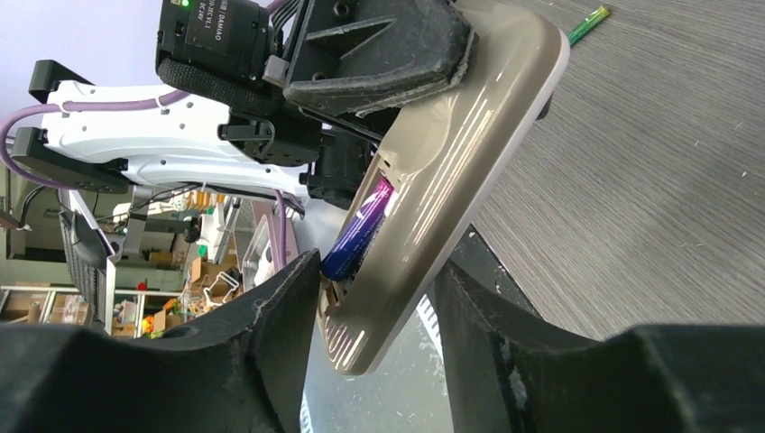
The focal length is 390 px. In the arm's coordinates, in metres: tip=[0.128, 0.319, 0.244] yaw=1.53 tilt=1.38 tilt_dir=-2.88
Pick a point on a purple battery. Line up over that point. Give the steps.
Purple battery: at (344, 256)
Going straight down, the gripper lands at: (376, 261)
Gap right in the picture: about 0.002 m
Gap up in the picture: about 0.000 m
Picture right, in the arm's axes = (cos(yaw), sin(yaw)) = (cos(1.53), sin(1.53)) = (0.041, 0.999)
Picture up, in the arm's axes = (-sin(yaw), cos(yaw)) = (-0.999, 0.041)
Move = gap right * picture right + gap up * picture up = 0.002 * (0.041, 0.999) + 0.000 * (-0.999, 0.041) = (0.000, 0.002) m
Goal = tip + move = (0.128, 0.319) + (0.000, 0.002) = (0.128, 0.321) m
Length of the move = sqrt(0.000^2 + 0.002^2) = 0.002 m
Lined up already (within 0.02 m)? 0.002 < 0.02, so yes
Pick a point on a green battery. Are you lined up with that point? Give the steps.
Green battery: at (588, 26)
Going straight down, the gripper lands at: (376, 261)
Gap right in the picture: about 0.004 m
Gap up in the picture: about 0.236 m
Picture right, in the arm's axes = (cos(yaw), sin(yaw)) = (cos(1.53), sin(1.53)) = (0.041, 0.999)
Picture up, in the arm's axes = (-sin(yaw), cos(yaw)) = (-0.999, 0.041)
Move = gap right * picture right + gap up * picture up = 0.004 * (0.041, 0.999) + 0.236 * (-0.999, 0.041) = (-0.236, 0.014) m
Goal = tip + move = (0.128, 0.319) + (-0.236, 0.014) = (-0.108, 0.333) m
Length of the move = sqrt((-0.236)^2 + 0.014^2) = 0.236 m
Lined up (within 0.02 m)? 0.236 >= 0.02, so no
